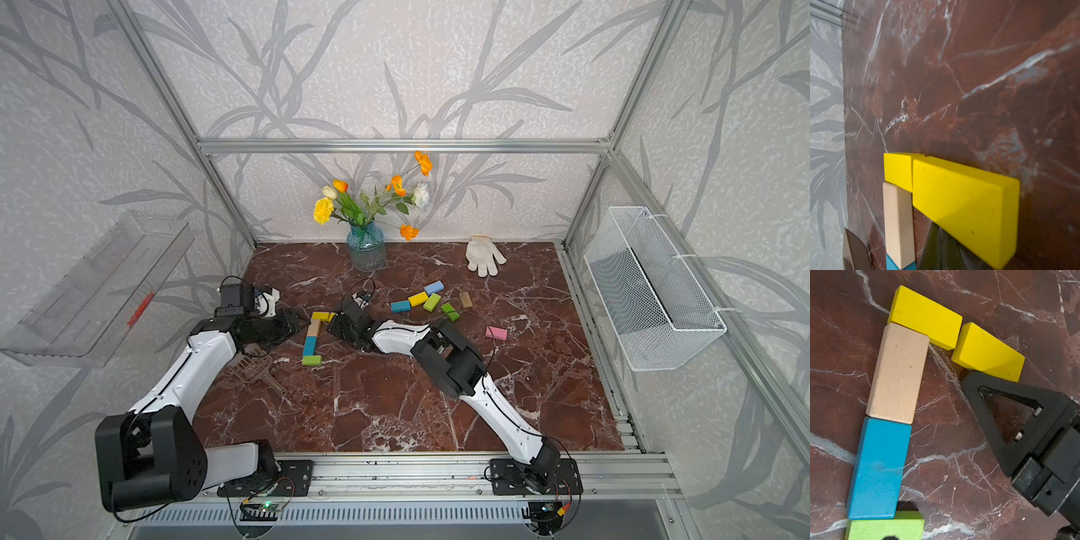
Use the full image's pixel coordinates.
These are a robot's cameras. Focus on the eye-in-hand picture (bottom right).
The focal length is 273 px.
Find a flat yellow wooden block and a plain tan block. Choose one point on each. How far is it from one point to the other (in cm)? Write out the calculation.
Flat yellow wooden block: pixel (987, 350), depth: about 21.9 cm
Plain tan block: pixel (898, 374), depth: about 18.2 cm
Offset in the image plane: about 6.4 cm
Depth offset = 21.9 - 18.2 = 3.7 cm
Straight-line distance = sqrt(offset in the image plane^2 + depth offset^2) = sqrt(6.4^2 + 3.7^2) = 7.4 cm
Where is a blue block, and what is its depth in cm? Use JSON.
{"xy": [879, 467], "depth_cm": 17.7}
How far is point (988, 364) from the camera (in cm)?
22.1
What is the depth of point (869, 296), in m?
0.186
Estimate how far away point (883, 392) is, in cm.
17.7
